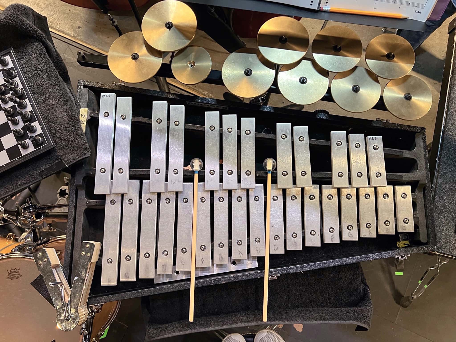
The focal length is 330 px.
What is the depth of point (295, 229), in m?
0.70
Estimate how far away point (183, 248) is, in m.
0.67
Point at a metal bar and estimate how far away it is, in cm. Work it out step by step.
Pixel: (105, 143)
Edge pixels: (101, 194), (109, 92)
Span in pixels = √((109 - 101)² + (194 - 92)²) = 102 px
Actual span ≈ 20.8 cm
Distance = focal length · actual span / span in pixels = 330 · 20.8 / 102 = 67.3 cm
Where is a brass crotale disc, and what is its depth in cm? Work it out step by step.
Pixel: (133, 58)
Edge pixels: (110, 47), (157, 70)
Span in pixels = √((157 - 110)² + (70 - 47)²) = 52 px
Actual span ≈ 11.1 cm
Distance = focal length · actual span / span in pixels = 330 · 11.1 / 52 = 70.4 cm
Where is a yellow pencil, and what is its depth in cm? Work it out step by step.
Pixel: (363, 13)
Edge pixels: (319, 8), (407, 17)
Span in pixels = √((407 - 319)² + (17 - 8)²) = 88 px
Actual span ≈ 18.8 cm
Distance = focal length · actual span / span in pixels = 330 · 18.8 / 88 = 70.5 cm
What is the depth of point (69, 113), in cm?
66.4
